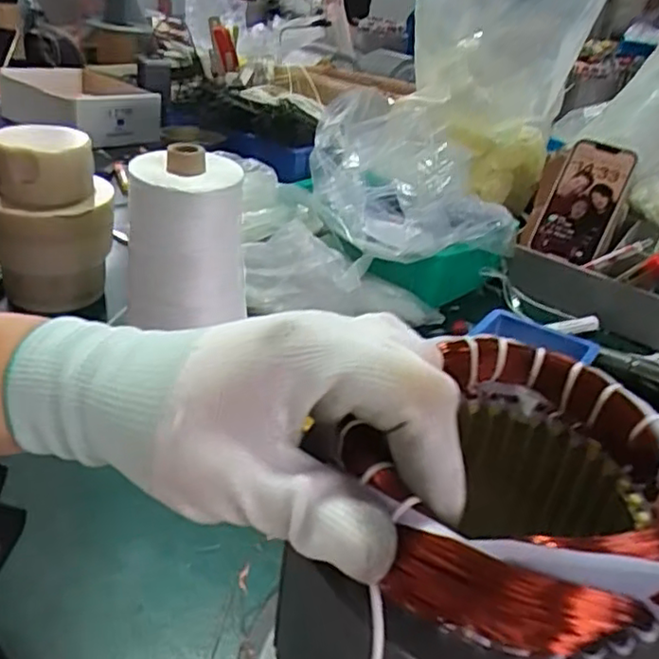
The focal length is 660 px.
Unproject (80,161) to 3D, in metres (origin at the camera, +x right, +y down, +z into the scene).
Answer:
(-0.217, -0.147, 0.580)

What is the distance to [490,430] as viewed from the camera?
299 millimetres

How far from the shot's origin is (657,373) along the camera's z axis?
554 mm

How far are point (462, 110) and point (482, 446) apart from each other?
618mm

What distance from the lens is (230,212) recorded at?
0.51 metres

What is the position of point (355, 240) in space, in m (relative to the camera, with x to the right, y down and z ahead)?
(0.024, -0.083, 0.619)

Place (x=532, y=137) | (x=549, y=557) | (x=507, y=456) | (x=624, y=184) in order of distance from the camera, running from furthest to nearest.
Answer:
(x=532, y=137)
(x=624, y=184)
(x=507, y=456)
(x=549, y=557)

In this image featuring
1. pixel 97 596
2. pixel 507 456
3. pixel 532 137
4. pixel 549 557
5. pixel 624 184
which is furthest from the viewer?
pixel 532 137

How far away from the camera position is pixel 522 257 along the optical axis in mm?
764

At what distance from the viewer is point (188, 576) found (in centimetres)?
38.5

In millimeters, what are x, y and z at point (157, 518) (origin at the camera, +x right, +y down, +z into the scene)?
(-106, 116, 408)

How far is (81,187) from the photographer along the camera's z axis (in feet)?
1.93

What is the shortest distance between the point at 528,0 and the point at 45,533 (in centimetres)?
86.3

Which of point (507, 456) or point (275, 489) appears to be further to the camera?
point (507, 456)

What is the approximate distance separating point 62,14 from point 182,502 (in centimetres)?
190.0

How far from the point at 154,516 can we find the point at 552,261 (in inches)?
20.81

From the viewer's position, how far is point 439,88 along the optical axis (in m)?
0.92

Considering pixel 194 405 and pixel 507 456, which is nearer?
pixel 194 405

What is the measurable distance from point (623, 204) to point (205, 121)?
1.852 ft

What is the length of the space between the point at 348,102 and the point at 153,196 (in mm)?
221

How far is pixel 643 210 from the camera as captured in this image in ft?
2.50

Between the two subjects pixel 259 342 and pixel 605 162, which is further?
pixel 605 162

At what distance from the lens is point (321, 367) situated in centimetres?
20.2
